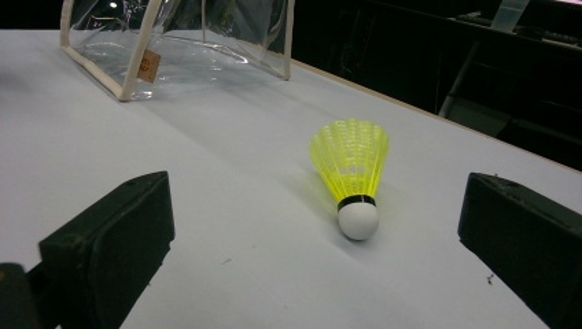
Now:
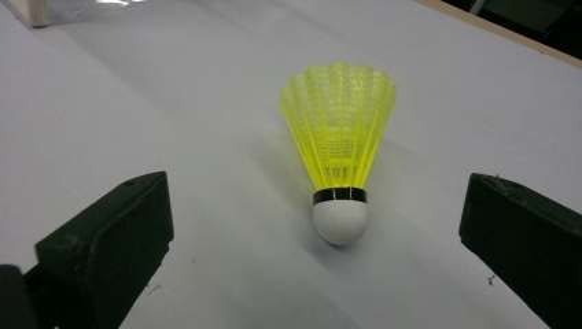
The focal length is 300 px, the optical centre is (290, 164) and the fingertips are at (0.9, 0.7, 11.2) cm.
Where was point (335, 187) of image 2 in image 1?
[353, 195]
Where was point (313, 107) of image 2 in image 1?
[336, 145]
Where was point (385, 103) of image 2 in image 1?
[383, 146]
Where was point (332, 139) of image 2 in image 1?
[350, 164]
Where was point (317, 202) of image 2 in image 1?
[341, 208]
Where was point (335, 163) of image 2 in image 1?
[353, 180]
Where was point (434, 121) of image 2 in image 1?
[418, 173]
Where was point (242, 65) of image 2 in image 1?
[272, 132]
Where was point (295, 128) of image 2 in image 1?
[323, 161]
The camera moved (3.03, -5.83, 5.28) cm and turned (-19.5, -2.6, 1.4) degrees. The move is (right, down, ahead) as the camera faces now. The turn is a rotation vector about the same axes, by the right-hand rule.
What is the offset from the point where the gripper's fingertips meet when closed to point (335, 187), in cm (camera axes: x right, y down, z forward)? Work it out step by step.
Match in image 1: (353, 195)
Lens distortion: small
Without the rotation = (353, 195) rotated by (19.5, 2.6, -1.4) degrees = (369, 89)
Shift in y = 89 - 187 = -98 px
Pixels from centre = 89 - 164 = -75 px
Depth = (focal length * move down - pixels from centre * move ahead) / shift = (300 * (-5.83) - (-75) * 5.28) / (-98) = (-1749 - (-396)) / (-98) = -1353 / (-98) = 13.8 cm
Right of the camera = (x - centre x) * depth / focal length = (335 - 290) * 13.8 / 300 = 2.1 cm
Down from the camera = (y - centre y) * depth / focal length = (187 - 164) * 13.8 / 300 = 1.1 cm
From the fingertips = (right, down, depth) - fingertips = (2.1, 1.1, 13.8) - (0.9, 0.7, 11.2) = (1.2, 0.4, 2.6) cm
Is that point where the fingertips would close? no
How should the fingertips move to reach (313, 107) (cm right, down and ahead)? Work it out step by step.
Match in image 1: (336, 145)
Lens distortion: small
Without the rotation = (336, 145) rotated by (19.5, 2.6, -1.4) degrees = (353, 34)
Shift in y = 34 - 107 = -73 px
Pixels from centre = 34 - 164 = -130 px
Depth = (focal length * move down - pixels from centre * move ahead) / shift = (300 * (-5.83) - (-130) * 5.28) / (-73) = (-1749 - (-686.4)) / (-73) = -1062.6 / (-73) = 14.6 cm
Right of the camera = (x - centre x) * depth / focal length = (313 - 290) * 14.6 / 300 = 1.1 cm
Down from the camera = (y - centre y) * depth / focal length = (107 - 164) * 14.6 / 300 = -2.8 cm
From the fingertips = (right, down, depth) - fingertips = (1.1, -2.8, 14.6) - (0.9, 0.7, 11.2) = (0.2, -3.5, 3.4) cm
Is that point where the fingertips would close? no
